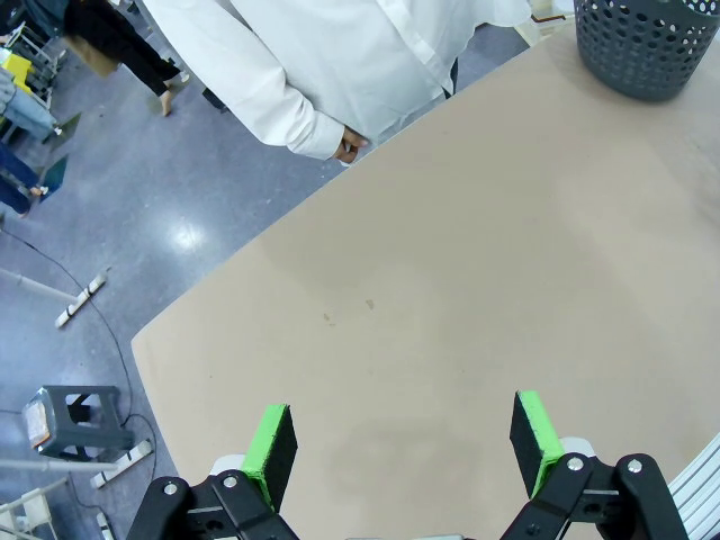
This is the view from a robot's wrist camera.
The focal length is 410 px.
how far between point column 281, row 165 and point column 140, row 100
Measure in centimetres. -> 143.5 centimetres.
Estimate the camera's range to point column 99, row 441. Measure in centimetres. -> 138.8 centimetres.
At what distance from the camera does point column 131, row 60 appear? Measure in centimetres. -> 175.7 centimetres.
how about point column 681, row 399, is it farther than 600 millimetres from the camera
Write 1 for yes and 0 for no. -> 0
